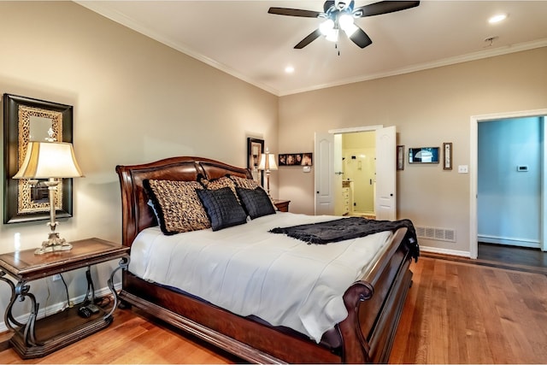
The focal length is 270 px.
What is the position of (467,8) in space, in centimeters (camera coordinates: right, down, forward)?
(205, -184, 286)

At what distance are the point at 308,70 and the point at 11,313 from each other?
4.64 m

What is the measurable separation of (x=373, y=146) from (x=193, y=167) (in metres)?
6.56

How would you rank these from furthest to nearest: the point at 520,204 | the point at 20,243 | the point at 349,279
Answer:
the point at 520,204, the point at 20,243, the point at 349,279

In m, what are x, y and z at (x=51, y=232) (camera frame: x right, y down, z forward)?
(-1.78, 0.40, 2.16)

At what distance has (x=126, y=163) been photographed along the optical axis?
3.02m

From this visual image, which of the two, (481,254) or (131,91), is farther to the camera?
(481,254)

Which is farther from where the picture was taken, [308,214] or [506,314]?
[308,214]

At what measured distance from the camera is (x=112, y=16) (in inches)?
113

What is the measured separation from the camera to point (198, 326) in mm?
1994

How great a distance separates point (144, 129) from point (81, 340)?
2177mm

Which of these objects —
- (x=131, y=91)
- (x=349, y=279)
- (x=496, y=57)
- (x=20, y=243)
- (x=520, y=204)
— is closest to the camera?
(x=349, y=279)

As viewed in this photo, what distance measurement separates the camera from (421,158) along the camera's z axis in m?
4.41

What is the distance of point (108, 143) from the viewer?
113 inches

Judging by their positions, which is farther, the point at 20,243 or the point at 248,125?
the point at 248,125

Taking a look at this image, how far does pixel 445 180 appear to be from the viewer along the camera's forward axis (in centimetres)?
426

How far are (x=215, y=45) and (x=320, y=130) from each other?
2.54 m

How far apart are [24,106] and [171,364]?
237 cm

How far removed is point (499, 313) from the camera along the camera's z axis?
2.44m

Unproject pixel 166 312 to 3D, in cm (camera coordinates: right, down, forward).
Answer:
(-88, 106, 221)

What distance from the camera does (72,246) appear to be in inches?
88.7

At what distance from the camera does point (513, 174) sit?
188 inches

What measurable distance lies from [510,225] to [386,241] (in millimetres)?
4151
